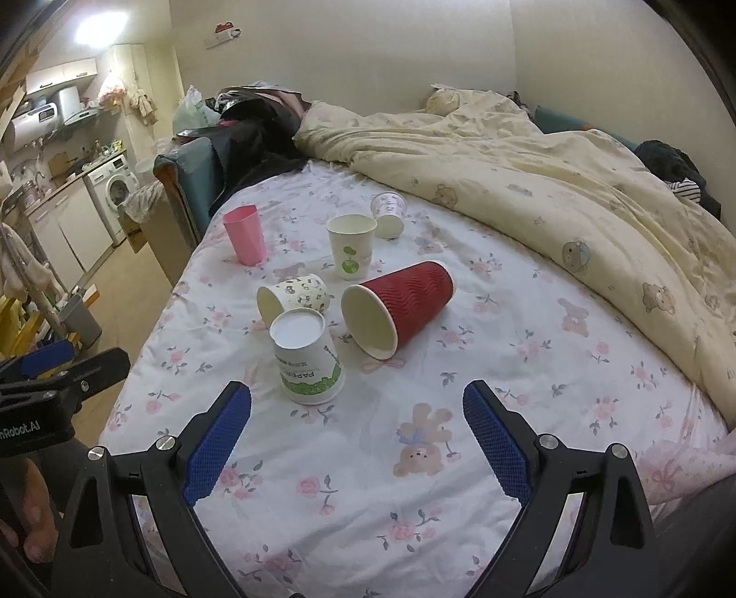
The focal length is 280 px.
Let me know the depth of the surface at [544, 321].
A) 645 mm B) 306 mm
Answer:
B)
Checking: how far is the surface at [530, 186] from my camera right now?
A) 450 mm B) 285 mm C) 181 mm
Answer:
A)
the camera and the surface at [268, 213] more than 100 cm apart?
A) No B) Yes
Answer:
A)
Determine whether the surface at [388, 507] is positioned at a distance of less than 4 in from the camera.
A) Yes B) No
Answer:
B)
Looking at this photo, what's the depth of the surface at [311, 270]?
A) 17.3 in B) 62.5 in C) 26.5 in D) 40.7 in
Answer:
A)
